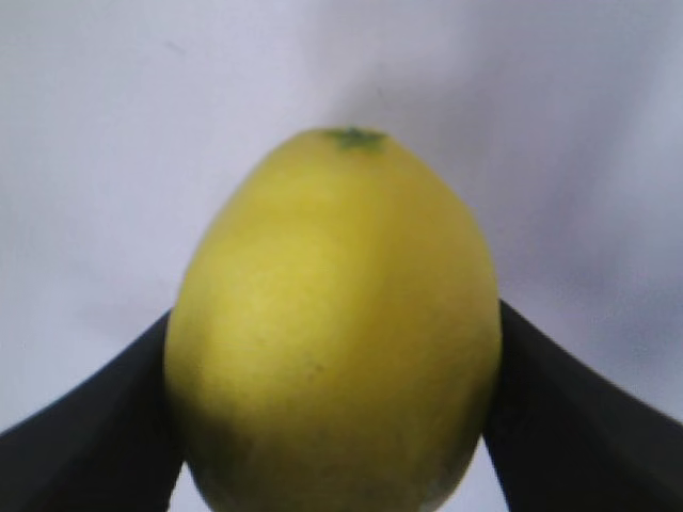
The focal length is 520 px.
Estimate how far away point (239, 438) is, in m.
0.08
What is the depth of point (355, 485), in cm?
7.9
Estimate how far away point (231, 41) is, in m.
0.13
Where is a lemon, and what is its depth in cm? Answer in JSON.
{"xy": [333, 356], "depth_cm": 7.5}
